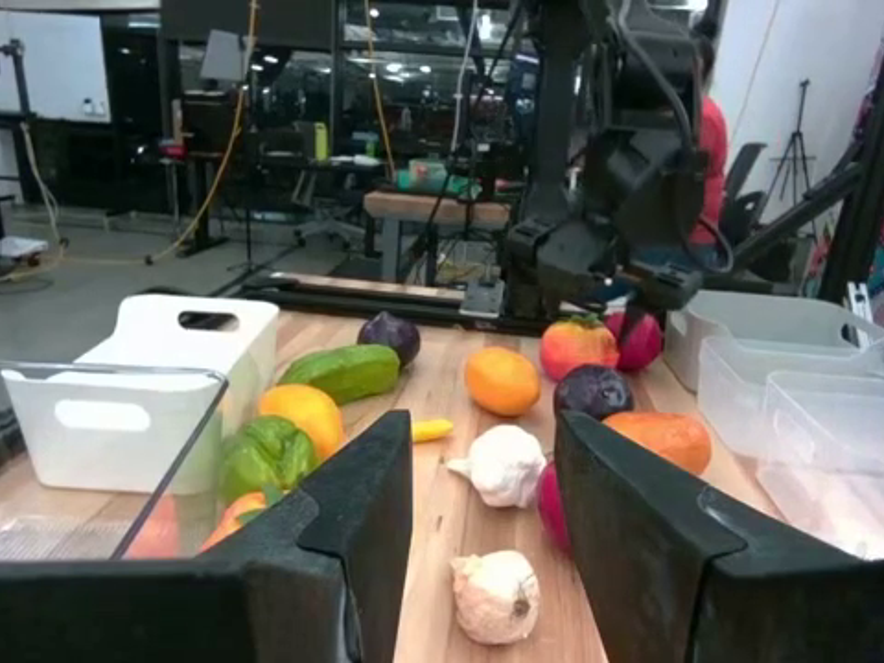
If y grows downward from the top of the photo, does the produce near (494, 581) have a smaller y than the orange fruit near (503, 380)? Answer: no
Which wording, farther from or closer to, turns 'the orange fruit near (503, 380) is ___ the lens than the produce' into an incorrect statement? Answer: closer to
In a camera coordinate system whose z axis points into the scene, would the produce sit at a lower z than the orange fruit near (503, 380)? Answer: yes
In a NumPy image array indexed as img[row, col] with row 0 at the top, is the row index of the orange fruit near (503, 380) smaller than that of the produce? Answer: yes
